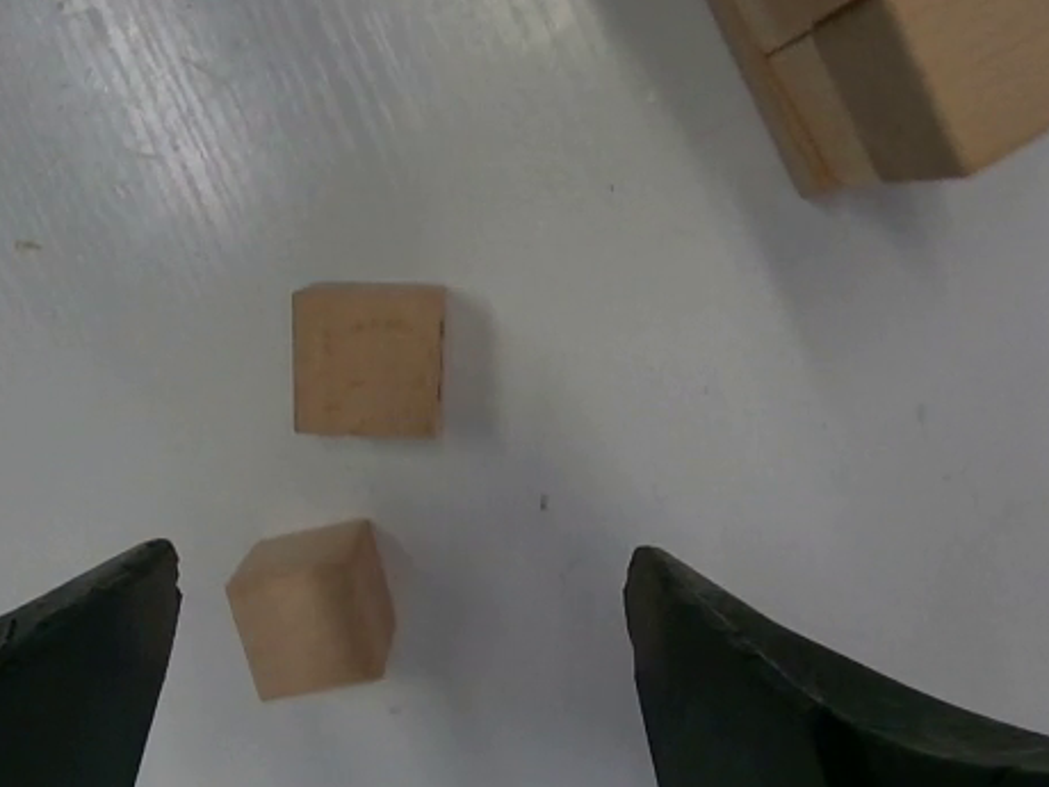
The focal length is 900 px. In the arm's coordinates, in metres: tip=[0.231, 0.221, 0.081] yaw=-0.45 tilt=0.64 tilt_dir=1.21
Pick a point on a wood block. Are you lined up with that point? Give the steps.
Wood block: at (363, 338)
Going straight down, the gripper lands at: (431, 461)
Offset right in the image ~ -0.012 m
Offset up in the image ~ 0.033 m
Image right, in the arm's axes = (cos(yaw), sin(yaw)) = (cos(-0.45), sin(-0.45)) = (0.900, -0.435)
Image up, in the arm's axes = (-sin(yaw), cos(yaw)) = (0.435, 0.900)
Move = offset right * image right + offset up * image up = -0.012 * (0.900, -0.435) + 0.033 * (0.435, 0.900) = (0.004, 0.035) m
Goal = tip + move = (0.231, 0.221) + (0.004, 0.035) = (0.235, 0.256) m
Length of the move = sqrt(0.004**2 + 0.035**2) = 0.035 m
Lined up (within 0.02 m)? 0.035 >= 0.02, so no
